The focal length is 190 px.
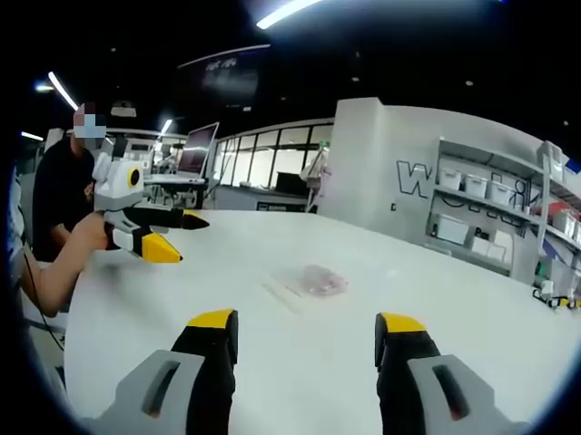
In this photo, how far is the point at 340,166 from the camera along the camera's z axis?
3048mm

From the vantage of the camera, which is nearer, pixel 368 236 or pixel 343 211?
pixel 368 236

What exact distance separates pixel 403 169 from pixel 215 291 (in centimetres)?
307.1

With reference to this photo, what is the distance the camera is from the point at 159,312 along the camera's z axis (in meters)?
0.163

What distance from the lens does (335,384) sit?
0.426 ft

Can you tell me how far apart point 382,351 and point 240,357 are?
0.138 m

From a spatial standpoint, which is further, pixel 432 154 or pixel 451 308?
pixel 432 154

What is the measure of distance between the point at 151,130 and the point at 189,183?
5.516 meters

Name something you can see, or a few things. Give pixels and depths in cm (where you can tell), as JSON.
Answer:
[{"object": "bag", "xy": [309, 281], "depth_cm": 33.8}, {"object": "table", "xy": [472, 308]}]

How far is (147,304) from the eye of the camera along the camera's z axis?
16.4 centimetres

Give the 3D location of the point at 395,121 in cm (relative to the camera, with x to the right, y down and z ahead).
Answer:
(156.9, -175.9, 259.9)

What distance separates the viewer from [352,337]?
20.3 cm

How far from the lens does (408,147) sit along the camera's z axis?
2507 millimetres

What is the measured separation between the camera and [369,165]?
8.948 feet

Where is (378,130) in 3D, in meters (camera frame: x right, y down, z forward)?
(1.233, -1.562, 2.649)

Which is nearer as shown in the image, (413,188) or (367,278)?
(367,278)

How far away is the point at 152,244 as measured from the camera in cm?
15.7

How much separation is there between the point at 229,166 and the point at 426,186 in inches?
205.64
